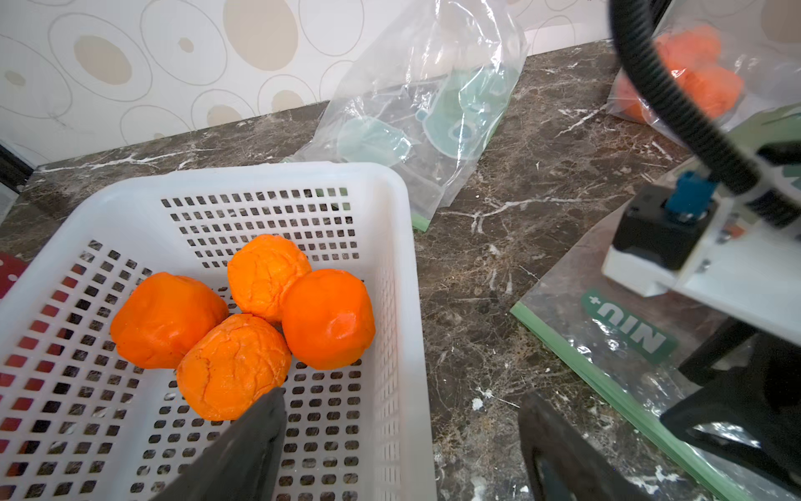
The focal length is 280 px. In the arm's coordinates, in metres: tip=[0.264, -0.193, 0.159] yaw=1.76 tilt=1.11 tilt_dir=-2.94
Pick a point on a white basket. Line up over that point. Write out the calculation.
White basket: at (101, 430)
Spot straight below the gripper: (399, 426)
Error right in the image ≈ -0.218 m
Error up in the image ≈ 0.007 m
Image right, in the arm's axes = (cos(yaw), sin(yaw)) = (cos(1.76), sin(1.76)) = (-0.188, 0.982)
Image up, in the arm's axes = (-sin(yaw), cos(yaw)) = (-0.982, -0.188)
Move = error right · image right + error up · image up = -0.218 · (-0.188, 0.982) + 0.007 · (-0.982, -0.188) = (0.034, -0.215) m
Goal = tip + move = (0.264, -0.193) + (0.034, -0.215) = (0.298, -0.408) m
Distance to move = √(0.034² + (-0.215)²) = 0.218 m
Lined up before the move (within 0.02 m)? 0.218 ≥ 0.02, so no
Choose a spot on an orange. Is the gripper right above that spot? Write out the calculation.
Orange: at (171, 310)
Spot straight below the gripper: (399, 426)
Error right in the image ≈ -0.168 m
Error up in the image ≈ 0.074 m
Image right, in the arm's axes = (cos(yaw), sin(yaw)) = (cos(1.76), sin(1.76)) = (-0.188, 0.982)
Image up, in the arm's axes = (-sin(yaw), cos(yaw)) = (-0.982, -0.188)
Move = error right · image right + error up · image up = -0.168 · (-0.188, 0.982) + 0.074 · (-0.982, -0.188) = (-0.041, -0.179) m
Goal = tip + move = (0.264, -0.193) + (-0.041, -0.179) = (0.223, -0.372) m
Distance to move = √((-0.041)² + (-0.179)²) = 0.184 m
Lined up (within 0.02 m)? 0.184 ≥ 0.02, so no
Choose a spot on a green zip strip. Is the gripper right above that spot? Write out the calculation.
Green zip strip: at (621, 401)
Spot straight below the gripper: (399, 426)
Error right in the image ≈ 0.177 m
Error up in the image ≈ 0.026 m
Image right, in the arm's axes = (cos(yaw), sin(yaw)) = (cos(1.76), sin(1.76)) = (-0.188, 0.982)
Image up, in the arm's axes = (-sin(yaw), cos(yaw)) = (-0.982, -0.188)
Move = error right · image right + error up · image up = 0.177 · (-0.188, 0.982) + 0.026 · (-0.982, -0.188) = (-0.059, 0.169) m
Goal = tip + move = (0.264, -0.193) + (-0.059, 0.169) = (0.205, -0.024) m
Distance to move = √((-0.059)² + 0.169²) = 0.179 m
Lined up (within 0.02 m)? 0.179 ≥ 0.02, so no
